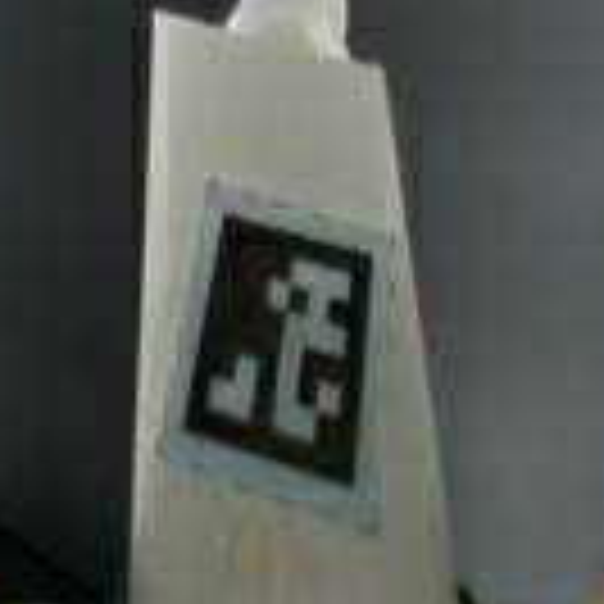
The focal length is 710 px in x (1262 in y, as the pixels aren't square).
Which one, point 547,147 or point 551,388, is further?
point 551,388

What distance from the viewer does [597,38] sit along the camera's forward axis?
27.1cm

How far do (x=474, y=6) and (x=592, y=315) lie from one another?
114 mm

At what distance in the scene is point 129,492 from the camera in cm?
38.1

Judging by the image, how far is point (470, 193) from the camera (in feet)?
0.98

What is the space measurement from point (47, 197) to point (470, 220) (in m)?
0.18

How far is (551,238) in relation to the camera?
31.2cm

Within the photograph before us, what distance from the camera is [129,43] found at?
10.38 inches

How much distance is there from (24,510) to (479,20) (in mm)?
275

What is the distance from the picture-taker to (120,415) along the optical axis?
13.92 inches

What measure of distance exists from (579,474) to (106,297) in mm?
243

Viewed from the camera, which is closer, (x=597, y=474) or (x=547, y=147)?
(x=547, y=147)

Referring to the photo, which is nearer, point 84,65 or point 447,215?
point 84,65

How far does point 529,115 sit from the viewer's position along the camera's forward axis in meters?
0.28

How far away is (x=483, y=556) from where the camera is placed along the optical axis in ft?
1.35

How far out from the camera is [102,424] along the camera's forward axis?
356 mm

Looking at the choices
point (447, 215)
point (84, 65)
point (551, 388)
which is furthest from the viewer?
point (551, 388)

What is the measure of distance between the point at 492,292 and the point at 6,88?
0.21 m

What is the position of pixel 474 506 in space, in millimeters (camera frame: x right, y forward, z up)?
(91, 391, -61)

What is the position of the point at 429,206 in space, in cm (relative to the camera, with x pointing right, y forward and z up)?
(5.3, 30.2, 2.2)

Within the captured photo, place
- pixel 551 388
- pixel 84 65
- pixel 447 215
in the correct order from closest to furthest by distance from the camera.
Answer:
1. pixel 84 65
2. pixel 447 215
3. pixel 551 388

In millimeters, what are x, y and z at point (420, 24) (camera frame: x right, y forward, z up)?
(43, 265, 57)
